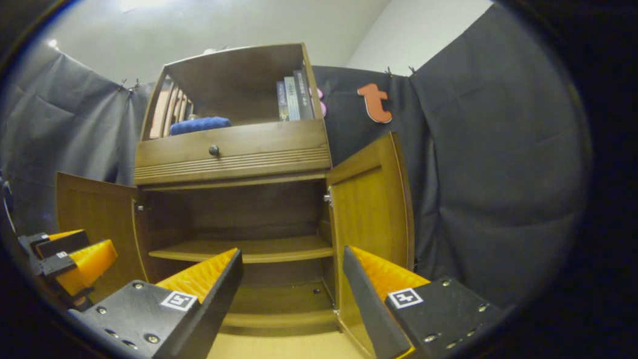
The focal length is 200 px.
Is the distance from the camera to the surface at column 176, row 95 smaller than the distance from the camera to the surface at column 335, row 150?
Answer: Yes
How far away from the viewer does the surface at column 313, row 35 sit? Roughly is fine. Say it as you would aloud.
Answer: Sixty-six inches
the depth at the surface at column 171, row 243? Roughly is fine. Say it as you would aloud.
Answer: Nineteen inches
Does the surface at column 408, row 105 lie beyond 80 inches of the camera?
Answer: No
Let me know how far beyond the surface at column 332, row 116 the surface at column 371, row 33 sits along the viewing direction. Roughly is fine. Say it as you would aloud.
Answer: Twenty-three inches
